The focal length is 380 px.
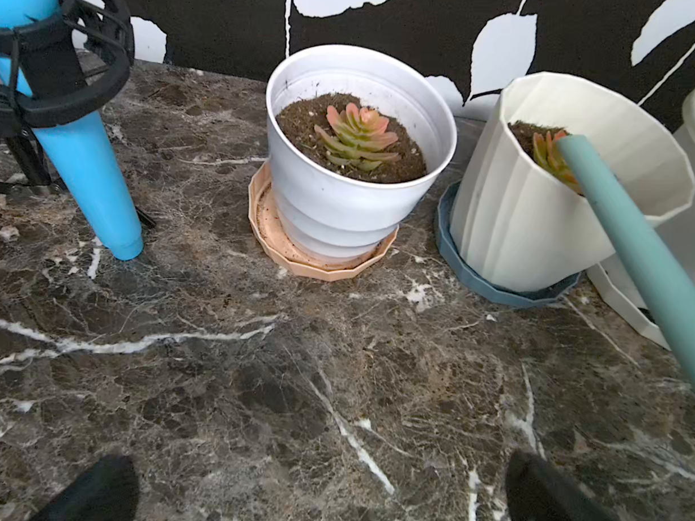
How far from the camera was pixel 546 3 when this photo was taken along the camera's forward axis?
1.347 feet

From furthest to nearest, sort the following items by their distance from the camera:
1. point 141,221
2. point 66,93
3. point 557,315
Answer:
1. point 557,315
2. point 141,221
3. point 66,93

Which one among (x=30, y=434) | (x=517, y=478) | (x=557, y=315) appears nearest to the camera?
(x=517, y=478)

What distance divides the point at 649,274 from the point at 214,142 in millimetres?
349

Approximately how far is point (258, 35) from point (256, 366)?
0.348 meters

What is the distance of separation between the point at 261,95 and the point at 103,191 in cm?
24.3

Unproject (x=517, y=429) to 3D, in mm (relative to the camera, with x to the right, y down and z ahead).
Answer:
(120, 113, 285)

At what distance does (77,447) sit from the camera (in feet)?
0.720

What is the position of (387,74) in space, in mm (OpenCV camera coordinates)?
(29, -133, 291)

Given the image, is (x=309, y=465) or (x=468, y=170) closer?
(x=309, y=465)

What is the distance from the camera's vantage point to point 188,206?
32.5 centimetres

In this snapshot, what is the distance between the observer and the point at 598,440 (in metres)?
0.294

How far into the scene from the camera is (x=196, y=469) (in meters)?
0.228

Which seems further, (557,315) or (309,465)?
(557,315)

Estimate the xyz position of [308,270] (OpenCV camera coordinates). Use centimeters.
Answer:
(-3.3, 0.7, 30.2)

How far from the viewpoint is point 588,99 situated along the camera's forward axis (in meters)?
0.322

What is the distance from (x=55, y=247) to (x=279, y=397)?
20.6 cm

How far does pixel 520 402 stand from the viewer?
0.973 feet

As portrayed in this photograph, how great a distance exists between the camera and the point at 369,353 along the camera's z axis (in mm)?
291

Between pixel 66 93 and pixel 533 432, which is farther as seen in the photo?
pixel 533 432

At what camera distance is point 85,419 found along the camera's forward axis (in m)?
0.228

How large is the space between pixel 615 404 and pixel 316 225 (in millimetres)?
265

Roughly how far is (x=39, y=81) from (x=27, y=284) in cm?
17.2
